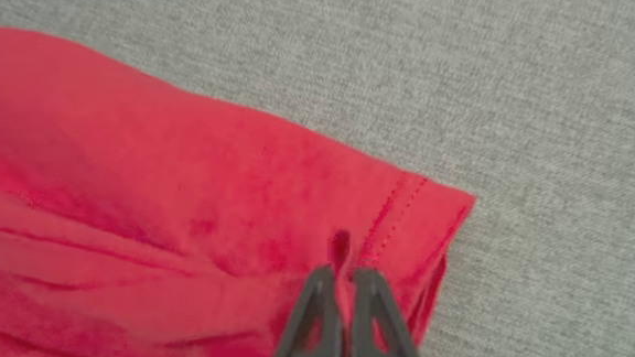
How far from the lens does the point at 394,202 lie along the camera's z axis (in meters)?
0.13

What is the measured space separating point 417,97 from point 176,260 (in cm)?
8.0

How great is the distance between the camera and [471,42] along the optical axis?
0.16 metres

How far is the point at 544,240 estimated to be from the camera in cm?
14.1

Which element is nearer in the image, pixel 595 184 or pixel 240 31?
pixel 595 184

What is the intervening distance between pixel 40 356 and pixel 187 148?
0.07 metres

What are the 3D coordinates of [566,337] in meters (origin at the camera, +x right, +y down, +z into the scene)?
(0.063, 0.041, 0.133)

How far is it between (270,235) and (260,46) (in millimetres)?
61

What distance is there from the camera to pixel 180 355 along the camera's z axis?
135mm

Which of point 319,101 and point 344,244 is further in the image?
point 319,101

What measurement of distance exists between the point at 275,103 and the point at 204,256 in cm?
5.0

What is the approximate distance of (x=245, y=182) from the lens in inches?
5.53

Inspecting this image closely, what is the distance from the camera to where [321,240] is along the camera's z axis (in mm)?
132

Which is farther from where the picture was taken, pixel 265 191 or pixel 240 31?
pixel 240 31

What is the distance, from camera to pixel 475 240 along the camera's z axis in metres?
0.14

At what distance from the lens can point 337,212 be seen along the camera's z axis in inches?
5.26

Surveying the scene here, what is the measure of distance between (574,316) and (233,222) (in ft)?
0.30

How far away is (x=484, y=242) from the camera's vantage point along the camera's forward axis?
0.14m

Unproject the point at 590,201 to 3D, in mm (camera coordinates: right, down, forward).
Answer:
(73, 6, 142)

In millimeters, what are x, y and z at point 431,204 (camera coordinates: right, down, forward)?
(28, 7, 134)

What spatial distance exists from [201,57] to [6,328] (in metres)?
0.10
